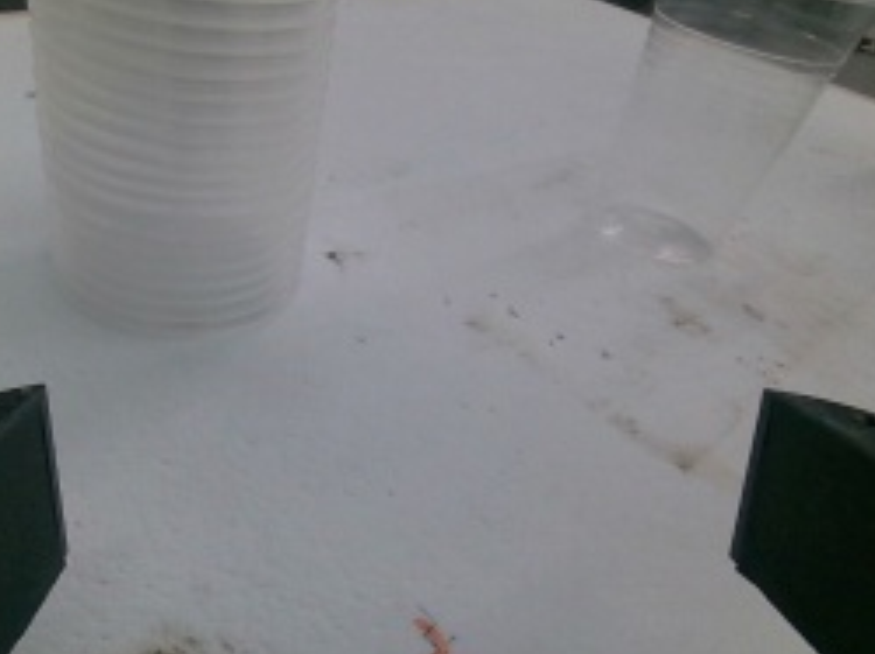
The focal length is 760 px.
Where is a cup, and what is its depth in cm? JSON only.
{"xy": [743, 50], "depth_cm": 23.2}
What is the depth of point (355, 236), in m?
0.26
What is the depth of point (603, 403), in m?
0.21
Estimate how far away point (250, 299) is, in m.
0.21
